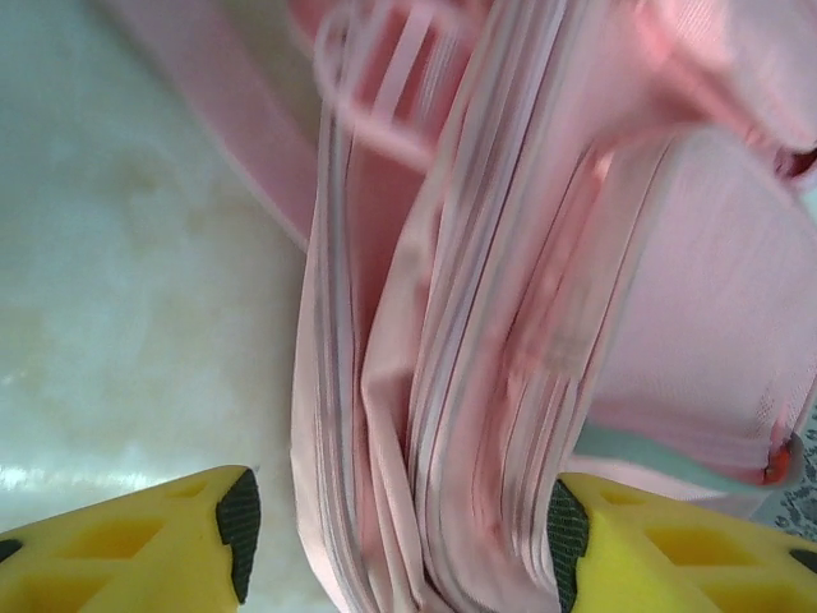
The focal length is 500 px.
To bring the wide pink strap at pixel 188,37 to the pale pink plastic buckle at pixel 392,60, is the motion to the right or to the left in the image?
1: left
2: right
2

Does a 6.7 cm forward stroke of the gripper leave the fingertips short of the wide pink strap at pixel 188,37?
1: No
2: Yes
2

